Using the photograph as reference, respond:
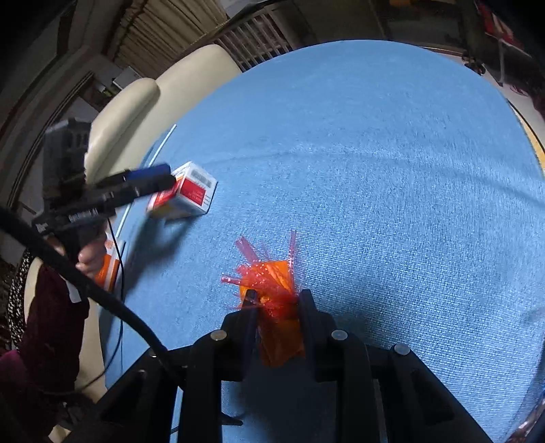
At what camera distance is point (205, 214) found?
0.748 feet

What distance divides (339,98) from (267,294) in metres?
0.235

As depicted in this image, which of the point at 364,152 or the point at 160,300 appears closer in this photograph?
the point at 364,152

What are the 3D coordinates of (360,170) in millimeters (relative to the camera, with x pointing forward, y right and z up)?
(152, 68, 56)

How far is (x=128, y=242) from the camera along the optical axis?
34.6 cm

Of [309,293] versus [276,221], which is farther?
[276,221]

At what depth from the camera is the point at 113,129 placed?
0.412m

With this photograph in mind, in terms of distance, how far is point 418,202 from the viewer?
0.390ft

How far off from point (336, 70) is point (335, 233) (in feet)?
0.955

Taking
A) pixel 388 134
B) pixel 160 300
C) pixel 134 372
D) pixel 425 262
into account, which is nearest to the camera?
pixel 134 372

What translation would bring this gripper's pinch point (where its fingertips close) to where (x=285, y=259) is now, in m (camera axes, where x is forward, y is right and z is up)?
(0.025, 0.006, 0.022)

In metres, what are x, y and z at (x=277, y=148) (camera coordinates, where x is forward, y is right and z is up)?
(0.215, 0.001, 0.101)

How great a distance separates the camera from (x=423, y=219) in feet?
0.373

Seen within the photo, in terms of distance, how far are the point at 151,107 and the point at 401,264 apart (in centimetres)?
77.2

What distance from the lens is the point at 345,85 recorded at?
21.4 cm

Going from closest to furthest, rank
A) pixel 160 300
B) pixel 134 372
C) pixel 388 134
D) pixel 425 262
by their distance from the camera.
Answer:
1. pixel 134 372
2. pixel 425 262
3. pixel 388 134
4. pixel 160 300

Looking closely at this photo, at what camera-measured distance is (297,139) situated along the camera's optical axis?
8.10 inches

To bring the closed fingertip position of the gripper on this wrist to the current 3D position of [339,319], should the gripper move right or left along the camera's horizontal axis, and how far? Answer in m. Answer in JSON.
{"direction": "right", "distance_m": 0.038}

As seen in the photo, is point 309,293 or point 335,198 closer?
point 309,293

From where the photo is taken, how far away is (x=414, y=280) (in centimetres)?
10.4

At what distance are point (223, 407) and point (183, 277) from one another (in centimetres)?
13.7

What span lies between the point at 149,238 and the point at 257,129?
23.2 centimetres

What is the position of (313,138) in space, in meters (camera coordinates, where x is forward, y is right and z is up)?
(0.194, 0.038, 0.104)

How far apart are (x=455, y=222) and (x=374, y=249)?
6.3 cm

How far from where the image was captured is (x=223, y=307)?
0.164 m

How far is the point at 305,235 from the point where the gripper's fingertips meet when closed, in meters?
0.052

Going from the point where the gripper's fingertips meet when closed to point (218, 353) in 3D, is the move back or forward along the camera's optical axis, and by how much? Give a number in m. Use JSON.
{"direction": "back", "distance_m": 0.061}
